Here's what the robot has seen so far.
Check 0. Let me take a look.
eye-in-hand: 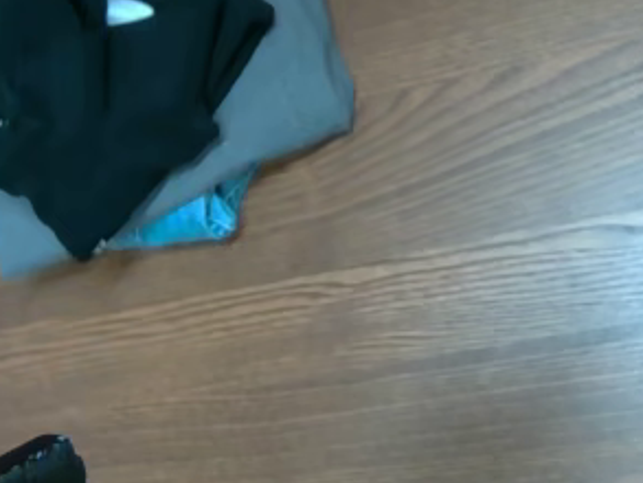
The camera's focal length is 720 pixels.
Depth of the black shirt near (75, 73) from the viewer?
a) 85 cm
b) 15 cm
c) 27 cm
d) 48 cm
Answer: d) 48 cm
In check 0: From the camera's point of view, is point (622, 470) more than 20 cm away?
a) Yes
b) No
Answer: a) Yes
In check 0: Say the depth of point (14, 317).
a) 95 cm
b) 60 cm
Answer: b) 60 cm
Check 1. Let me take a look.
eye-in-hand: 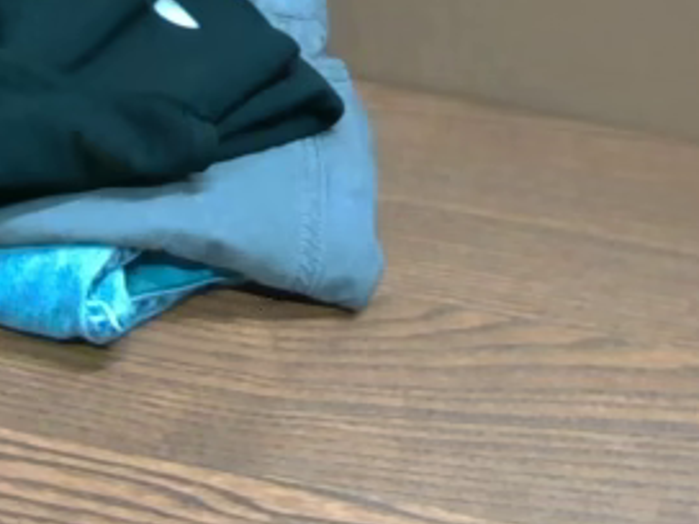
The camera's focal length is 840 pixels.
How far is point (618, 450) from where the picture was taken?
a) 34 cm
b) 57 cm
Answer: a) 34 cm
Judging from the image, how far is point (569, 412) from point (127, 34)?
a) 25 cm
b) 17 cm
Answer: a) 25 cm
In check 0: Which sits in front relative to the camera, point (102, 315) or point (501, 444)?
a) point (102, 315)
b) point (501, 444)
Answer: b) point (501, 444)
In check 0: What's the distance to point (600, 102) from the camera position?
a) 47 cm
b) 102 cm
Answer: a) 47 cm
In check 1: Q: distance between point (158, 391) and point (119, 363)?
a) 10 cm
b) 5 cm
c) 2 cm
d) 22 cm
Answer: c) 2 cm
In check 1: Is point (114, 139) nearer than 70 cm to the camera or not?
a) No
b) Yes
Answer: b) Yes
